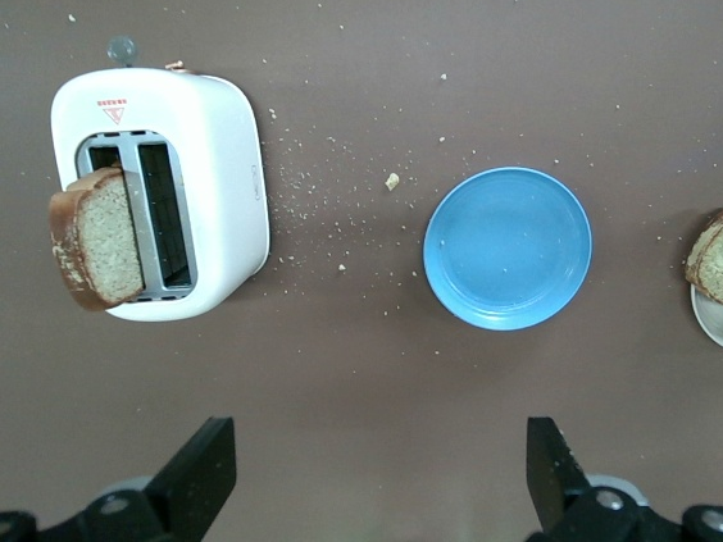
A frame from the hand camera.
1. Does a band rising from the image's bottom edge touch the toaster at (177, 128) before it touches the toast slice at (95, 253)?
no
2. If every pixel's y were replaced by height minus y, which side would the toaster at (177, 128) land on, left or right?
left
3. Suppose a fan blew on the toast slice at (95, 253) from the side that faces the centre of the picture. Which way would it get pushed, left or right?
left
